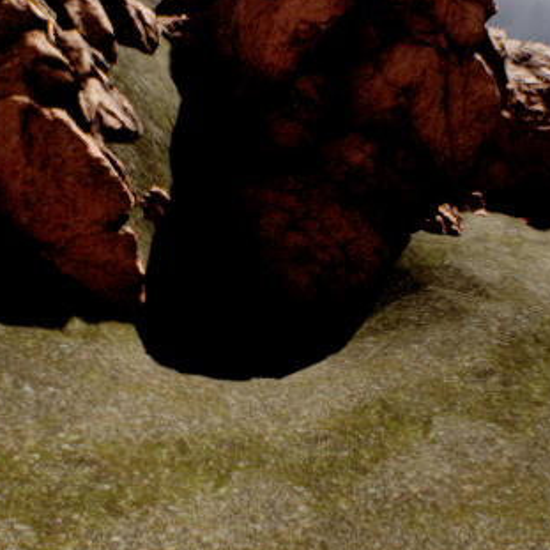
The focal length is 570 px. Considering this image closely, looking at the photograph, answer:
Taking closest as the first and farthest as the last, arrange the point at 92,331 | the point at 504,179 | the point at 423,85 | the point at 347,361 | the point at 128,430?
the point at 128,430 → the point at 92,331 → the point at 347,361 → the point at 423,85 → the point at 504,179

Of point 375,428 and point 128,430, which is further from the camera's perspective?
point 375,428

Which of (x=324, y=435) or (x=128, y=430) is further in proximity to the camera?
(x=324, y=435)

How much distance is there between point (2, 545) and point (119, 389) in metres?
2.71

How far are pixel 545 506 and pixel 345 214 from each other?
272 inches

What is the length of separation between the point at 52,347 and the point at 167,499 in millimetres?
3024

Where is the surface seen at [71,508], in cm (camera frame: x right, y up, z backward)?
(-214, -246, -578)

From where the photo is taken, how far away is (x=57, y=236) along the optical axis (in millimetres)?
8935

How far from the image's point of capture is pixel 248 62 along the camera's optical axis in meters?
14.6

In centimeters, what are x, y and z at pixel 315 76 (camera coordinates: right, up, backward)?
(97, 476, -1398)

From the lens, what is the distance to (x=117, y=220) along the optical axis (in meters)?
9.08

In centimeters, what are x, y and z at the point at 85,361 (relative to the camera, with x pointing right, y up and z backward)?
(-270, -124, -792)

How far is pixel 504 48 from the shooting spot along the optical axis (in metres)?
16.5

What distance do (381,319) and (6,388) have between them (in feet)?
21.9

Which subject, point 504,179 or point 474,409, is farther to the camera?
point 504,179

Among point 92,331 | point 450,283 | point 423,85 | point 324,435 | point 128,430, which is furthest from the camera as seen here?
point 423,85

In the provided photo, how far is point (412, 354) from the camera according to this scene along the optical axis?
9393mm

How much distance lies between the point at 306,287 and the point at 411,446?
4.81 m

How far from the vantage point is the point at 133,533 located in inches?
223

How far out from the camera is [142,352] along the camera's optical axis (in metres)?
8.86

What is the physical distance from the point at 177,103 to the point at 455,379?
8.59 m

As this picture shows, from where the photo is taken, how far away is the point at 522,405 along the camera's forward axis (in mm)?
8234

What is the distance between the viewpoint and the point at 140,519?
5.85m
